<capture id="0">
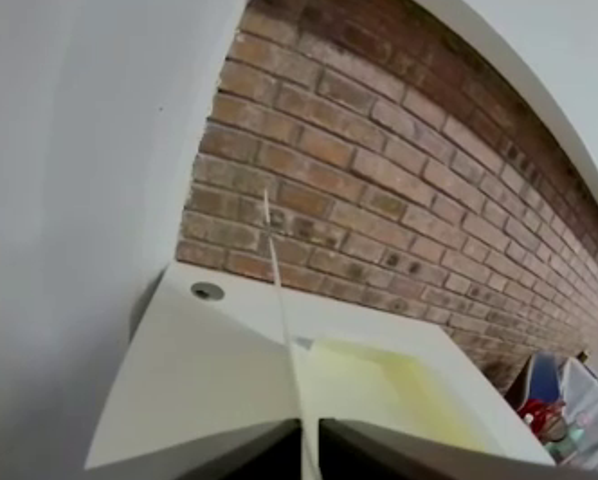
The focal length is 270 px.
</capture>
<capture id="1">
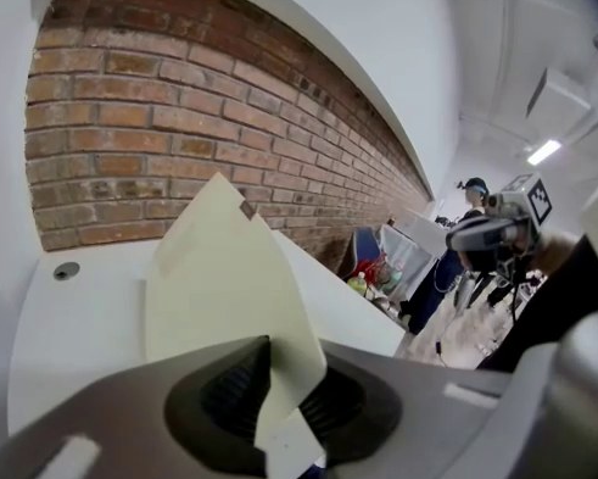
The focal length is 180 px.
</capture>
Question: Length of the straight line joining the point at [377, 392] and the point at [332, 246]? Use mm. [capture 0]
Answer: 336 mm

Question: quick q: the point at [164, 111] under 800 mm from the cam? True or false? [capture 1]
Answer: true

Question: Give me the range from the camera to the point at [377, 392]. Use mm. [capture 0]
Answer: 404 mm

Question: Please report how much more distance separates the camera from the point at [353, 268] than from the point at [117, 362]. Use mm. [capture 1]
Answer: 849 mm

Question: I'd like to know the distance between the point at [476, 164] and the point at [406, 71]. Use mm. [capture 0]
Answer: 298 mm

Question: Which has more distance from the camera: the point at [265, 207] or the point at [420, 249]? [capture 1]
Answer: the point at [420, 249]

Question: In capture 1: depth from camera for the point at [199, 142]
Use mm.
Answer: 404 mm

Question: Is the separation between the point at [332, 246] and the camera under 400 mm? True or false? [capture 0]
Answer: false

